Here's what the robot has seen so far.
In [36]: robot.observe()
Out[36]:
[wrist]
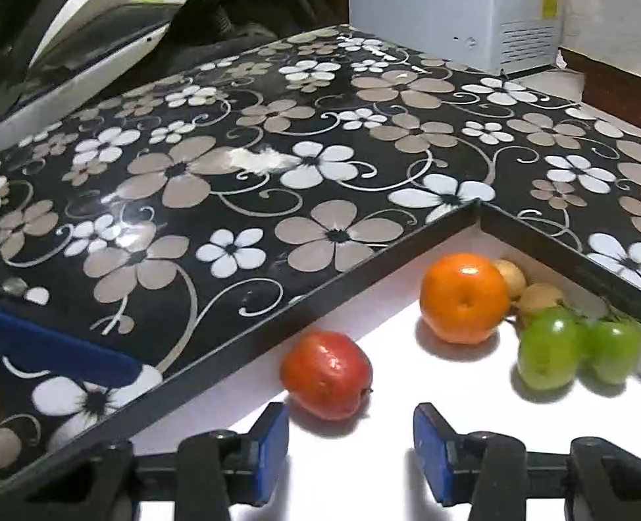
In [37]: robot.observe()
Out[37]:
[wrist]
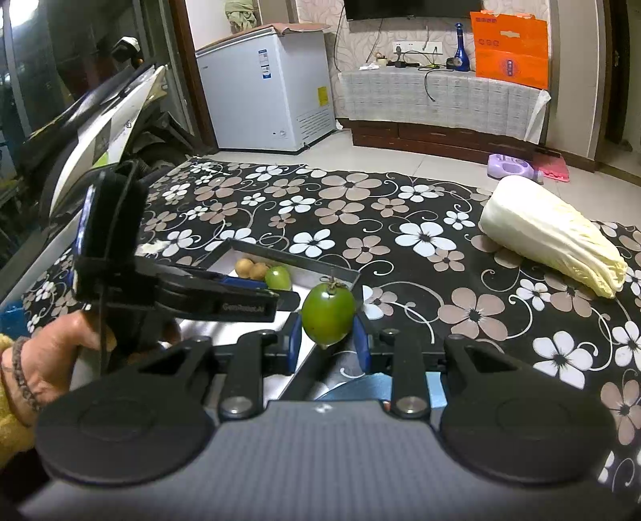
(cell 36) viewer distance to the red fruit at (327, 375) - 17.4 cm.
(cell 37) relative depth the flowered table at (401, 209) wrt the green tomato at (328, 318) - 28.3 cm.
